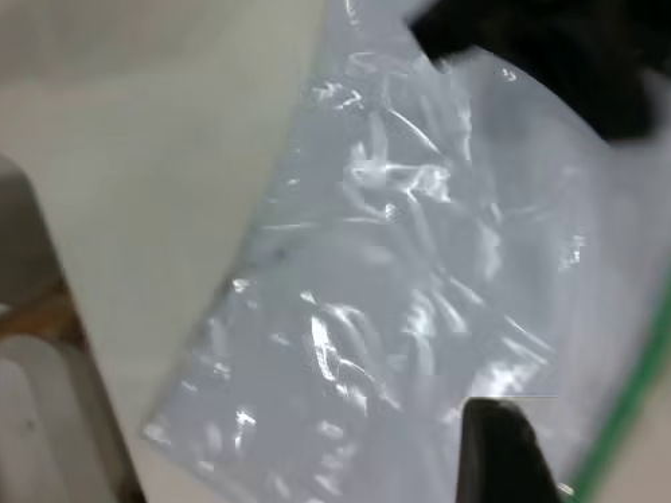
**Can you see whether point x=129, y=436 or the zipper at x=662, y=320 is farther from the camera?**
point x=129, y=436

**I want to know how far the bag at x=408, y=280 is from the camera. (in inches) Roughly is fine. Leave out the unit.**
18

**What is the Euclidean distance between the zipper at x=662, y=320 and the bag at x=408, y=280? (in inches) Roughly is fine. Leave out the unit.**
5

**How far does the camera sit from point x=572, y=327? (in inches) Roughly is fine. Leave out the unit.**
17

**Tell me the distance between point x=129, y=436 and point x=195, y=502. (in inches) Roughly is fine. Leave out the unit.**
2

